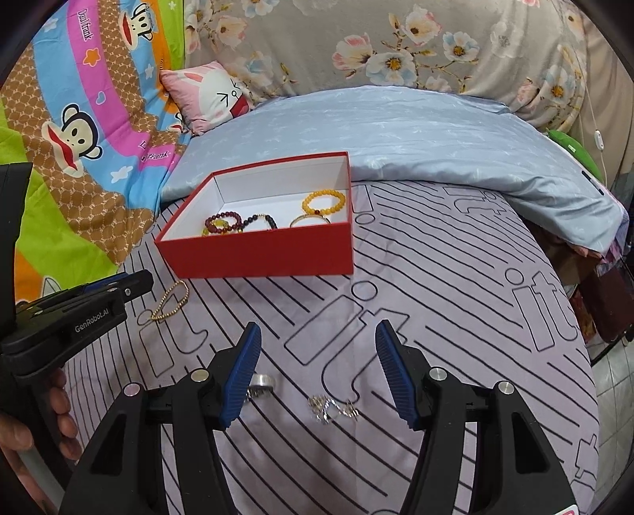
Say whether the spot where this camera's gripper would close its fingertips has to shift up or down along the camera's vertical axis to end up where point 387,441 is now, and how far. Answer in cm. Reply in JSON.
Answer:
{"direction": "down", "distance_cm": 9.0}

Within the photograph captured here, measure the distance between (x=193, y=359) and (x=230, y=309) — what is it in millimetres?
66

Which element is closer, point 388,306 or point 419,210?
point 388,306

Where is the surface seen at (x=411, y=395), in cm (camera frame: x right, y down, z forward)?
(3.0, 4.2, 6.8)

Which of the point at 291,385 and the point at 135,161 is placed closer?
the point at 291,385

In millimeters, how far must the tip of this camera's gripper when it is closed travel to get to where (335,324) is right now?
90

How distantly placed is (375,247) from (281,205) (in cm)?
16.9

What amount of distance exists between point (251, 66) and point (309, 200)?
974mm

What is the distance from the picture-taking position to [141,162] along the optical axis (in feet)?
1.588

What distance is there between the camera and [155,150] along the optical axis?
0.539m

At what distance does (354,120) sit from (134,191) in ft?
1.894

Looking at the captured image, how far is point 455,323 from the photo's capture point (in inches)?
7.61

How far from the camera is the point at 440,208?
310 millimetres

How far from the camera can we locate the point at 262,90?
0.921 metres

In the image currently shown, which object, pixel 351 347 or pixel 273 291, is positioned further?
pixel 273 291

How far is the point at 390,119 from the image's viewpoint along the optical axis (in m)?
0.556

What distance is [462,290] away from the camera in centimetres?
21.5

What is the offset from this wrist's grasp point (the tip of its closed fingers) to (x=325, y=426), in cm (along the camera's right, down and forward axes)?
(0.4, 8.3, 2.7)

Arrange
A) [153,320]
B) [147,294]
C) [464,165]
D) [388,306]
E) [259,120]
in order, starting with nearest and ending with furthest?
[388,306]
[153,320]
[147,294]
[464,165]
[259,120]

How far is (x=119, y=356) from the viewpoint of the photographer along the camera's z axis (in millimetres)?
210

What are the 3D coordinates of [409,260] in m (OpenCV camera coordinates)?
(0.098, -0.006, 0.252)

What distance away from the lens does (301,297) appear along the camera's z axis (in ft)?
0.794

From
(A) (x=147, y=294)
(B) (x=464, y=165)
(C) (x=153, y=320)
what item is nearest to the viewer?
(C) (x=153, y=320)

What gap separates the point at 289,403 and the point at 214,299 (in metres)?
0.144

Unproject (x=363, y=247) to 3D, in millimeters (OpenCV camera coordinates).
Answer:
(53, -23, 280)

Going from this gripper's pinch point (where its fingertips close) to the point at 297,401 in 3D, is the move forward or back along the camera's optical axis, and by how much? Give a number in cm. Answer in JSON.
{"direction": "forward", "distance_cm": 4.4}

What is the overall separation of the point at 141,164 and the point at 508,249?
784 mm
